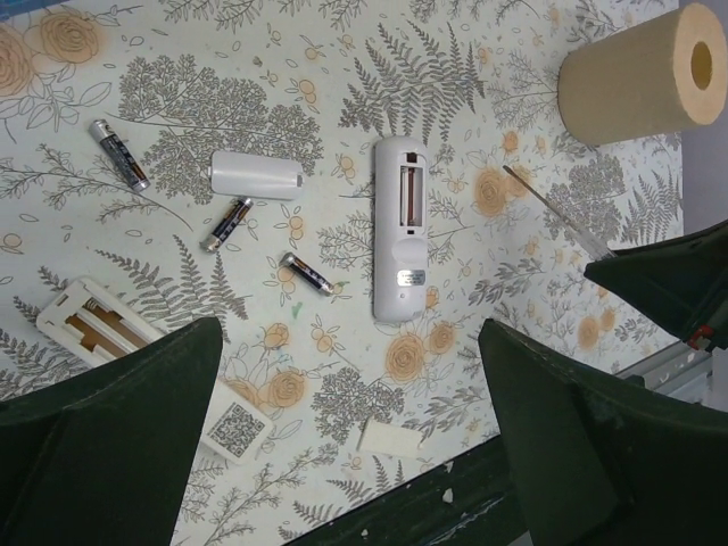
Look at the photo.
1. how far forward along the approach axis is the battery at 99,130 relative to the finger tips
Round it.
14 cm
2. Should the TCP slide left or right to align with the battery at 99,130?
Left
